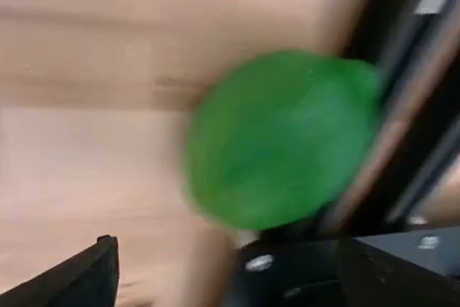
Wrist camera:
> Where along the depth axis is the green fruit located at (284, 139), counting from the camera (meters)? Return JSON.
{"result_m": 0.103}
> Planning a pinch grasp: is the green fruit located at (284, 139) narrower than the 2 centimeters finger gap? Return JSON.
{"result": false}
